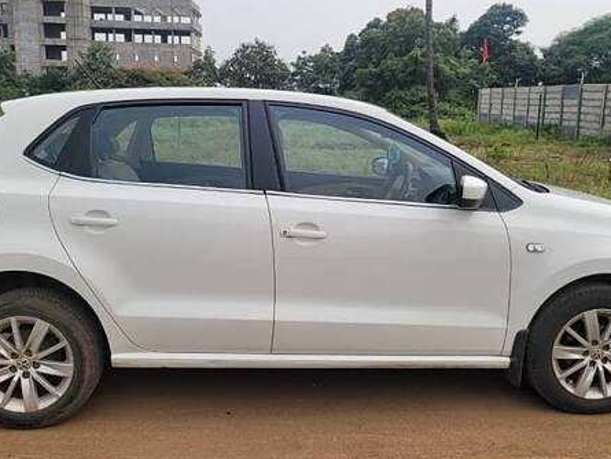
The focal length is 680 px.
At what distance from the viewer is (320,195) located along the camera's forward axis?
344cm

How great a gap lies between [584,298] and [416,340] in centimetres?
87

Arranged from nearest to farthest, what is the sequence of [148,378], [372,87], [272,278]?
[272,278]
[148,378]
[372,87]

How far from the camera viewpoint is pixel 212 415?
3600 millimetres

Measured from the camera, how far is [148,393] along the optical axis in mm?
3885

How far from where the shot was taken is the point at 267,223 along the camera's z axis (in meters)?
3.34

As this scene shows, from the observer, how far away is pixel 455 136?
28.6 metres

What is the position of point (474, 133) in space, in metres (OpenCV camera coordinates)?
(7.31, -4.13, 29.48)

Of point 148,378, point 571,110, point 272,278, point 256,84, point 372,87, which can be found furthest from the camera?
point 256,84

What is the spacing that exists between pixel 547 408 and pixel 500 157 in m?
15.1

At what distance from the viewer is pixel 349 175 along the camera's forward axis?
376cm

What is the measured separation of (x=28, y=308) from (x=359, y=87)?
39389mm

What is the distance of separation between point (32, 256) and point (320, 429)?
5.38 feet

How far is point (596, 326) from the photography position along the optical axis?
11.4 feet

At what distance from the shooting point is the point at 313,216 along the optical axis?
11.0ft

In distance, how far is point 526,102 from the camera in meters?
30.4

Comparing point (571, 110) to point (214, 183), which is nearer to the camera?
point (214, 183)

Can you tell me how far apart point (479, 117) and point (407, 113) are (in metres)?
4.13

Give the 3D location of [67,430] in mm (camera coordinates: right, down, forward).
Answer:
(-1177, 996, 3418)

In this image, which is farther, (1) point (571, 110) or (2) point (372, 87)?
(2) point (372, 87)

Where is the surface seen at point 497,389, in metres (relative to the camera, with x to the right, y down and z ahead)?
(1.10, 0.91, 3.91)

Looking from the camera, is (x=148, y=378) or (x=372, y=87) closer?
(x=148, y=378)

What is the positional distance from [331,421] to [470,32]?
60.2 meters
